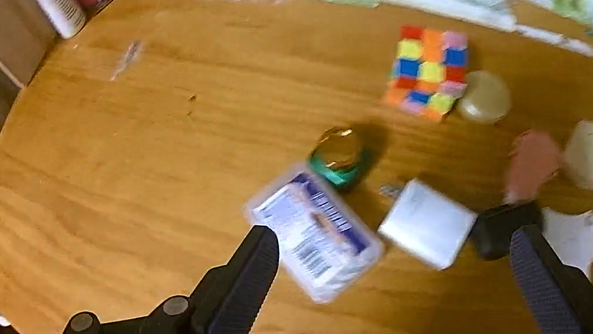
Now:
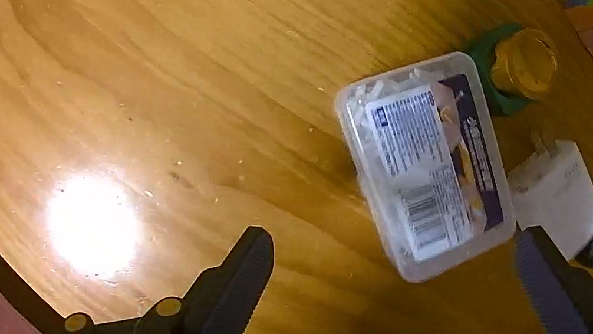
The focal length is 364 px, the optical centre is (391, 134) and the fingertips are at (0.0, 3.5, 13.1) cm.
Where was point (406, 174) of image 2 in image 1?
[290, 238]
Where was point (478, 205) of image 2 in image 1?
[344, 241]
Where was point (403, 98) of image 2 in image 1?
[273, 198]
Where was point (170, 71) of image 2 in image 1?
[165, 234]
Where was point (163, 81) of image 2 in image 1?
[163, 240]
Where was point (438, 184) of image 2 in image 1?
[311, 237]
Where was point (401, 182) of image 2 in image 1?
[288, 243]
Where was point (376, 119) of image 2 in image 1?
[263, 214]
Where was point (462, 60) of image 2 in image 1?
[301, 165]
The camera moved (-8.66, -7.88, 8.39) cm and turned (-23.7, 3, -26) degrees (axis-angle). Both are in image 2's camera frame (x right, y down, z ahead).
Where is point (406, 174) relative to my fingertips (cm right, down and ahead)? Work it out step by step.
Same point in image 1: (290, 238)
Lens distortion: small
Corrected for the turn = (290, 238) rotated by (23.7, -3, 26) degrees = (268, 30)
Disparity in y = 30 - 174 = -144 px
Pixels from centre = 30 - 134 = -104 px
Depth = (focal length * move down - pixels from centre * move ahead) / disparity = (364 * (-7.88) - (-104) * 8.39) / (-144) = (-2868.32 - (-872.56)) / (-144) = -1995.76 / (-144) = 13.9 cm
Right of the camera = (x - centre x) * depth / focal length = (406 - 391) * 13.9 / 364 = 0.6 cm
Down from the camera = (y - centre y) * depth / focal length = (174 - 134) * 13.9 / 364 = 1.5 cm
Offset = (right, down, depth) - fingertips = (0.6, 1.5, 13.9) - (0.0, 3.5, 13.1) = (0.6, -2.0, 0.8) cm
Between the fingers? maybe
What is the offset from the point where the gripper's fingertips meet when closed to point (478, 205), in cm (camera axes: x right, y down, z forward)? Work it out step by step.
Same point in image 1: (344, 241)
Lens distortion: small
Corrected for the turn = (344, 241) rotated by (23.7, -3, 26) degrees = (318, 57)
Disparity in x = 318 - 478 = -160 px
Pixels from centre = 318 - 391 = -73 px
Depth = (focal length * move right - pixels from centre * move ahead) / disparity = (364 * (-8.66) - (-73) * 8.39) / (-160) = (-3152.24 - (-612.47)) / (-160) = -2539.77 / (-160) = 15.9 cm
Right of the camera = (x - centre x) * depth / focal length = (478 - 391) * 15.9 / 364 = 3.8 cm
Down from the camera = (y - centre y) * depth / focal length = (205 - 134) * 15.9 / 364 = 3.1 cm
Offset = (right, down, depth) - fingertips = (3.8, 3.1, 15.9) - (0.0, 3.5, 13.1) = (3.8, -0.4, 2.8) cm
Between the fingers? no
